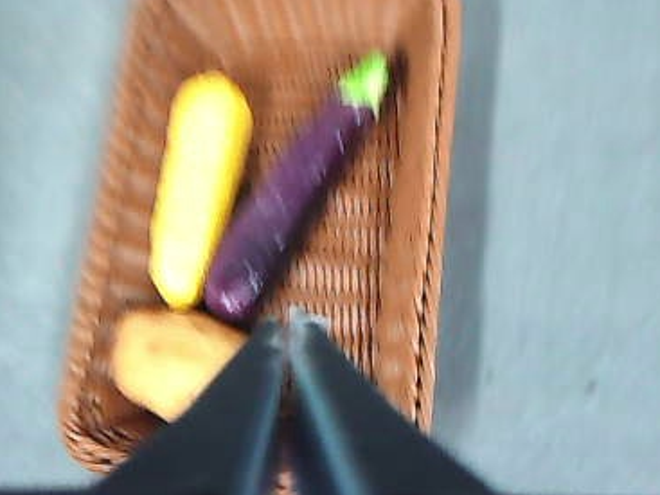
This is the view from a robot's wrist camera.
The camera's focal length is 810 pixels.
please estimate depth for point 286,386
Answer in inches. Roughly 4.3 inches.
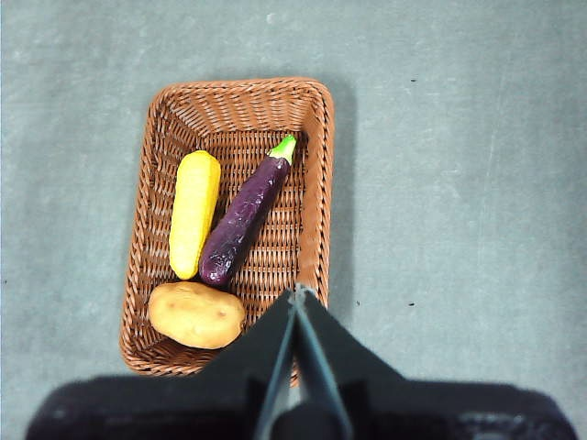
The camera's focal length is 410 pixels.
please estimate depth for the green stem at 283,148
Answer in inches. Roughly 16.4 inches.
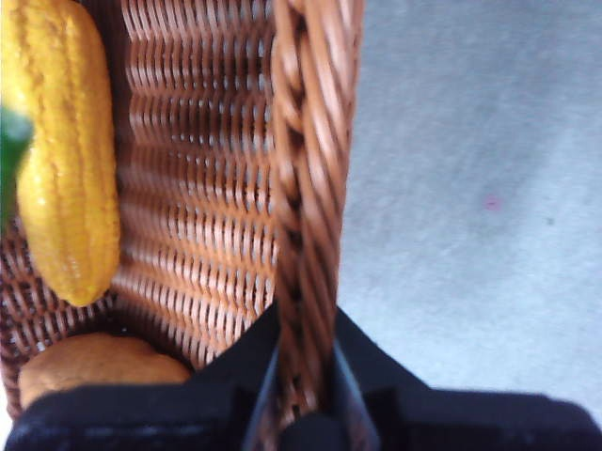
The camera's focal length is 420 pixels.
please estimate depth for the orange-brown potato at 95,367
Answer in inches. Roughly 7.2 inches.
